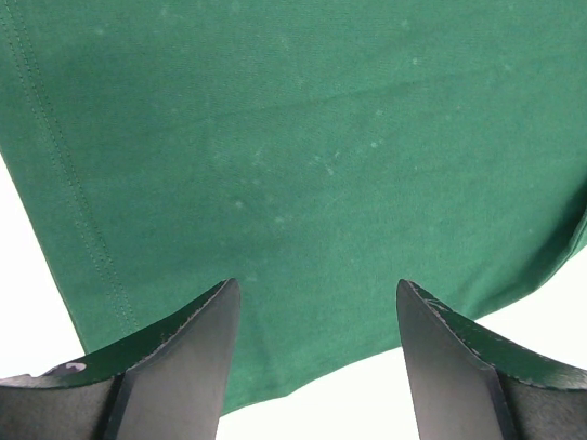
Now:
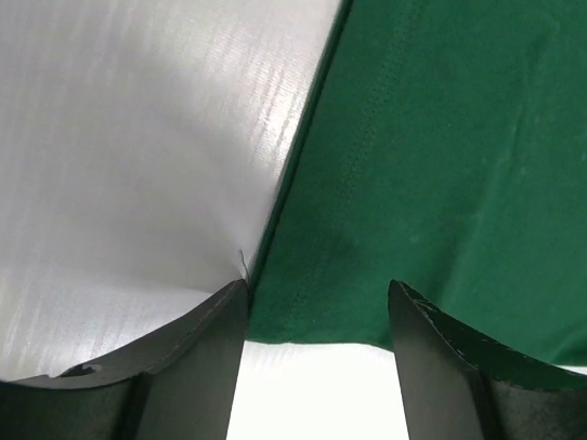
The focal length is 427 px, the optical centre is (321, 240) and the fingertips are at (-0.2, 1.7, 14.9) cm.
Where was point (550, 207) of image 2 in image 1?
[338, 221]
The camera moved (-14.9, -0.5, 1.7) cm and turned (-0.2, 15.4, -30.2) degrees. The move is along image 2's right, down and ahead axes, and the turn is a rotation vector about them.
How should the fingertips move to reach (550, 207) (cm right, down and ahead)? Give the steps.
In image 1: (338, 221)
Lens distortion: small
With the camera's turn undone = (338, 221) rotated by (0.2, -15.4, 30.2) degrees = (235, 200)
Disparity in x = 235 - 550 = -315 px
Pixels from centre = 235 - 321 = -86 px
Depth = (focal length * move right - pixels from centre * move ahead) / disparity = (427 * (-14.9) - (-86) * 1.7) / (-315) = (-6362.3 - (-146.2)) / (-315) = -6216.1 / (-315) = 19.7 cm
Right of the camera: about 10.7 cm
Down from the camera: about -1.6 cm
From the fingertips = (right, down, depth) - fingertips = (10.7, -1.6, 19.7) - (-0.2, 1.7, 14.9) = (10.9, -3.3, 4.8) cm
Between the fingers? no
